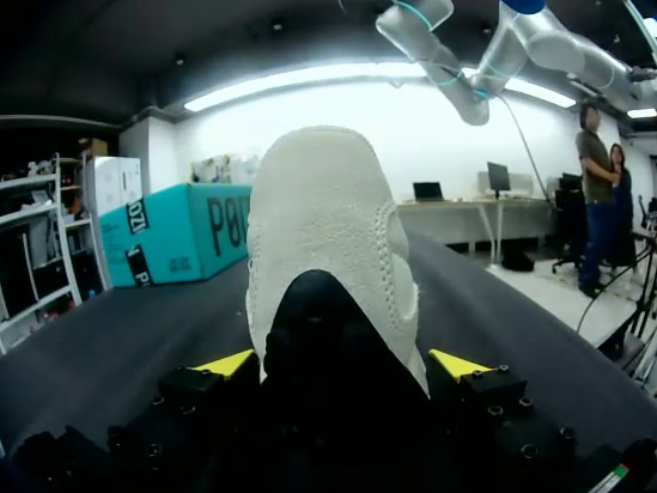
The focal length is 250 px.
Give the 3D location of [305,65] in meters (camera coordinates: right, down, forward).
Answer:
(-0.306, -2.172, 2.450)

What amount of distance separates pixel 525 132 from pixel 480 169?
1174 mm

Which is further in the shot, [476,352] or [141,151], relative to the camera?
[141,151]

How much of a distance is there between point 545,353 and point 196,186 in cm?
46.5

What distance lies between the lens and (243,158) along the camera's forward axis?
3.16 metres

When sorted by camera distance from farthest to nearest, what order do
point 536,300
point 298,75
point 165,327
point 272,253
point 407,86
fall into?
point 407,86 → point 298,75 → point 536,300 → point 165,327 → point 272,253

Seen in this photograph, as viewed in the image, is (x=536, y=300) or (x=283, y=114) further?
(x=283, y=114)

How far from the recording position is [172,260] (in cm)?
36.4

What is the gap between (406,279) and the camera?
0.10 meters

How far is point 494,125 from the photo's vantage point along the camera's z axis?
2.75 meters

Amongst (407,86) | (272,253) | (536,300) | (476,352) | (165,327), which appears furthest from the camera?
(407,86)

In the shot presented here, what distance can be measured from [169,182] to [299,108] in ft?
7.09

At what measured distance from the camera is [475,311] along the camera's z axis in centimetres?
17.9

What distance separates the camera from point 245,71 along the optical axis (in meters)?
2.55

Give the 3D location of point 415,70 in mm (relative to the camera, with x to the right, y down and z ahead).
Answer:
(1012, -2186, 2405)

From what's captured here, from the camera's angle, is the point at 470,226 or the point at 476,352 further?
the point at 470,226

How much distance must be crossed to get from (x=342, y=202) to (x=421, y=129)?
3418mm

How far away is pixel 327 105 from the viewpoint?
117.80 inches

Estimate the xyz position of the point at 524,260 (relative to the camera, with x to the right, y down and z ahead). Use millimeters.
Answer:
(2160, 114, 2180)

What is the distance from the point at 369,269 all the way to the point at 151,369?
17.6cm

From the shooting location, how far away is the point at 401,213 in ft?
10.38

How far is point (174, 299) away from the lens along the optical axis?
0.29 m

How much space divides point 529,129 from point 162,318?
14.731 feet
